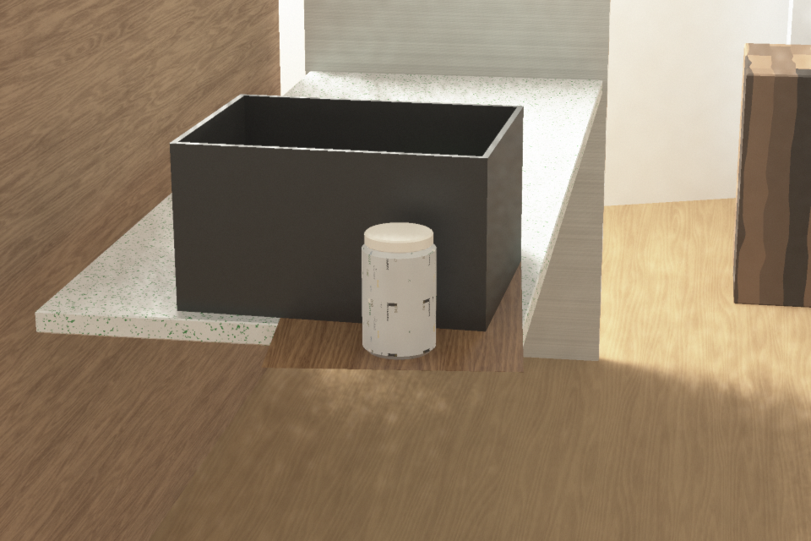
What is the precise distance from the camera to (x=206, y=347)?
331.9 centimetres

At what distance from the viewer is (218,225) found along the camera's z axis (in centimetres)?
220.7

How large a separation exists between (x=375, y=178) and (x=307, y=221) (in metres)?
0.10

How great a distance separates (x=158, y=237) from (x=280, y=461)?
2.873ft

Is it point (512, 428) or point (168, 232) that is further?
point (512, 428)

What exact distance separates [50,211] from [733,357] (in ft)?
6.11

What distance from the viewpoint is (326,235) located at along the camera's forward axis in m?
2.18

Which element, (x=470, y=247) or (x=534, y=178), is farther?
(x=534, y=178)

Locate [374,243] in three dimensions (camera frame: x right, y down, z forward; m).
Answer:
(-0.036, -0.032, 2.047)

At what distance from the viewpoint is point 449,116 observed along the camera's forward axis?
2.41 metres

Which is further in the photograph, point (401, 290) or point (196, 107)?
point (196, 107)

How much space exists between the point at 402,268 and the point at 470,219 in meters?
0.14

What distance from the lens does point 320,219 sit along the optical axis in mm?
2176

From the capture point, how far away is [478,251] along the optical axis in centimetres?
214.5

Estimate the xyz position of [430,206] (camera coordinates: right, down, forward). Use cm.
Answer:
(3.0, -7.8, 214.1)

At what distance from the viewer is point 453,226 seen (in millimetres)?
2143

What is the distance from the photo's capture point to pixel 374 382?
3.73 meters
